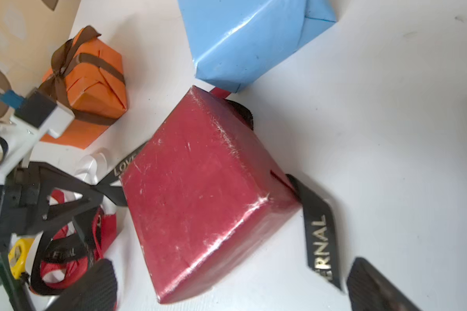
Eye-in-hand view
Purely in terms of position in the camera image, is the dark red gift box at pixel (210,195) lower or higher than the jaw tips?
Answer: Higher.
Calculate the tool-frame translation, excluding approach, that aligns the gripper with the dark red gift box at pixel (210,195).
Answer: Left by 1.6 cm, then down by 5.5 cm.
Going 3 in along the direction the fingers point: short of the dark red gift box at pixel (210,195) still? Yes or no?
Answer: Yes.
